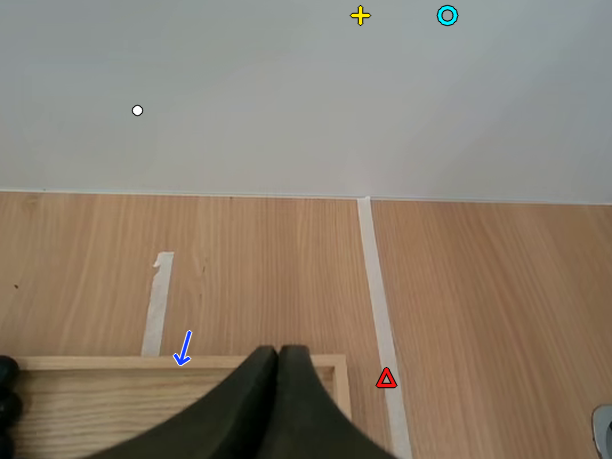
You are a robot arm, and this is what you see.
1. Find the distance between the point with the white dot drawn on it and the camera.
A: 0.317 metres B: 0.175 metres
A
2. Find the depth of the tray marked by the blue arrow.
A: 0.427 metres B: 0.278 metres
B
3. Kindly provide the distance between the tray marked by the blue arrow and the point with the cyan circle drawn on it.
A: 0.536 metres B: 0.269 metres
B
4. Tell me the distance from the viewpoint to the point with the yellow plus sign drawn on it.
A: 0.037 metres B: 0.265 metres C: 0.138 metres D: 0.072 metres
B
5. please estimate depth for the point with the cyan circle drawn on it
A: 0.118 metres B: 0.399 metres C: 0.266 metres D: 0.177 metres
C
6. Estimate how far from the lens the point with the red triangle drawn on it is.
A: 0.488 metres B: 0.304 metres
B
